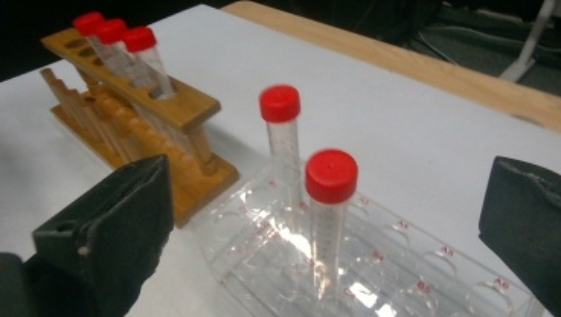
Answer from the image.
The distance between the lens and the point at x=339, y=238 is 15.0 centimeters.
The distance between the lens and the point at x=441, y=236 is 24.2 centimeters.
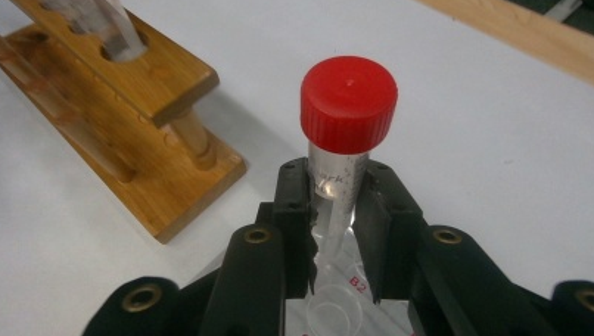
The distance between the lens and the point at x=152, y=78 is 13.8 centimeters.
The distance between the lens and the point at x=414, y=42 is 27.4 centimeters.
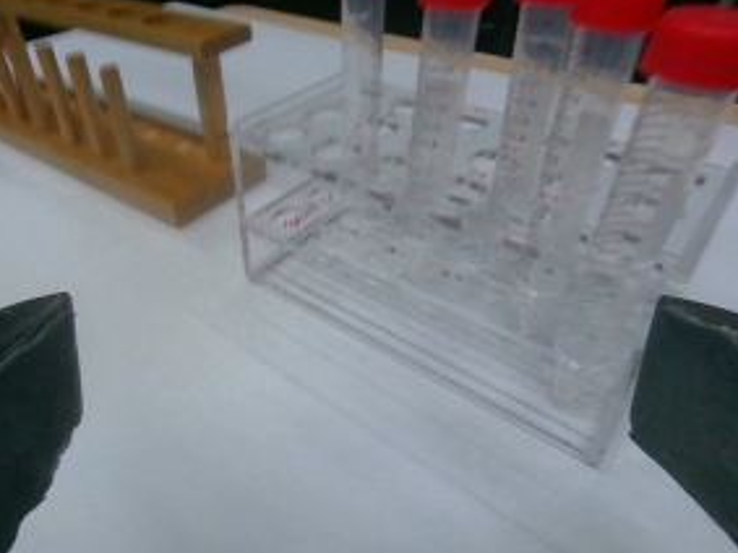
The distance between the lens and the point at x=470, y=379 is 21.2 centimeters.
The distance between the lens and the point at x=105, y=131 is 32.9 centimeters.
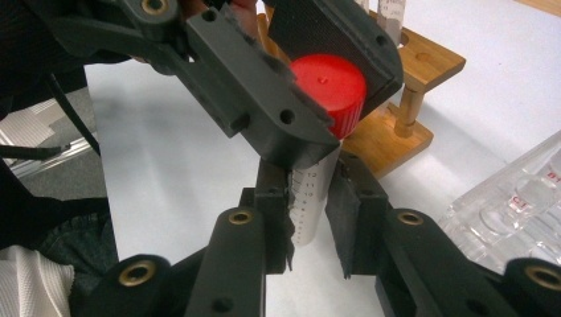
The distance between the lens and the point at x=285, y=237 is 8.0 centimeters.
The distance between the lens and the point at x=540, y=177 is 14.0 centimeters.
